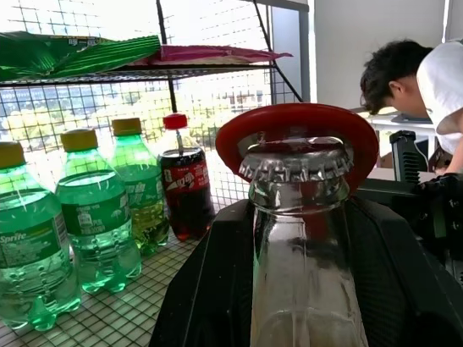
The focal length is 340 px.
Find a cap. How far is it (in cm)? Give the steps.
Pixel: (79, 139)
Endpoints: (77, 128), (81, 150)
Apparent size = sqrt((81 - 77)**2 + (150 - 128)**2) = 22 px
Real size ~ 2.0 cm
Depth = focal length * real size / apparent size = 340 * 2.0 / 22 = 30.9 cm
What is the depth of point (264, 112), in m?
0.081
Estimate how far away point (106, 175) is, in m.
0.321
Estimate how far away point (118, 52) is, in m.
0.216
